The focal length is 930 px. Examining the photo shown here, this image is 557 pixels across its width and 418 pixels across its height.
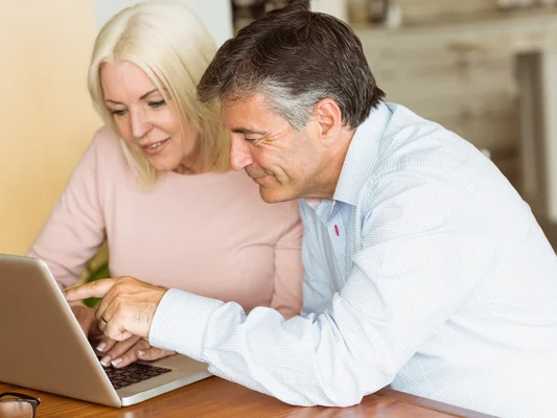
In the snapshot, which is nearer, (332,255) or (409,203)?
(409,203)

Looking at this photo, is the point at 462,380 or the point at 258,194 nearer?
the point at 462,380

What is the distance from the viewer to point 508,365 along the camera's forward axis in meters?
1.43

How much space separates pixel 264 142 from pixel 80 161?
2.53 ft

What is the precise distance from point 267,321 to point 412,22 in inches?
203

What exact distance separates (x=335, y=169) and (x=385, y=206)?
22cm

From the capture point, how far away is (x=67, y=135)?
279 cm

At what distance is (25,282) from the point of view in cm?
129

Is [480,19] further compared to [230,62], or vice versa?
[480,19]

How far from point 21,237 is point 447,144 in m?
1.66

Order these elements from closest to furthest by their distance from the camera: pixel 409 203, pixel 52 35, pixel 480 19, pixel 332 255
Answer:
pixel 409 203 → pixel 332 255 → pixel 52 35 → pixel 480 19

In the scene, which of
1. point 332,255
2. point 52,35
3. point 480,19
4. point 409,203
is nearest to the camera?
point 409,203

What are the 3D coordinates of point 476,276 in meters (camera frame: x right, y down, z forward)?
(0.29, 0.10, 1.37)

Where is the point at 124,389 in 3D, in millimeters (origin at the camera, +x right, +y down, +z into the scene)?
(-232, 272, 1403)

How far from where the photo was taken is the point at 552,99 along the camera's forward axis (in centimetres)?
517

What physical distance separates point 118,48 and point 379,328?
37.0 inches

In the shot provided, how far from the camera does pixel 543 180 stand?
5.25 meters

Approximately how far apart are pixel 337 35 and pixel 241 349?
55cm

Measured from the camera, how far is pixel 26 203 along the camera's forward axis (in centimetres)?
275

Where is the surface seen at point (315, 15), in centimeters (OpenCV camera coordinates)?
(6, -33, 157)

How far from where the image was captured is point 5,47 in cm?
263

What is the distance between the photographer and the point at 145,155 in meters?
2.04

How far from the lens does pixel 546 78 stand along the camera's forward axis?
5168 mm
